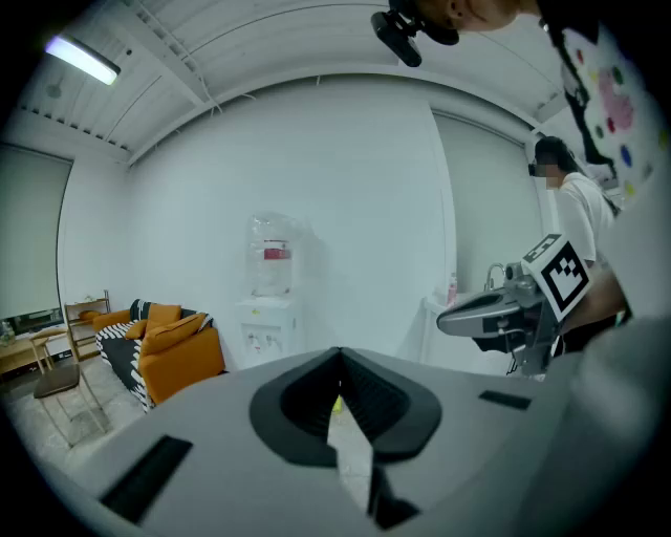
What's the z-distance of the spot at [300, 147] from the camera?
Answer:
approx. 99.1 cm
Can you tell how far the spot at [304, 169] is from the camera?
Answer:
approx. 99.5 cm
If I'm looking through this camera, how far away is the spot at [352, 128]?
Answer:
approx. 95.4 cm
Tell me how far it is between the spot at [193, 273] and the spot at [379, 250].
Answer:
approx. 150.5 cm
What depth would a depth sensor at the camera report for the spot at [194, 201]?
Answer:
approx. 107.7 cm
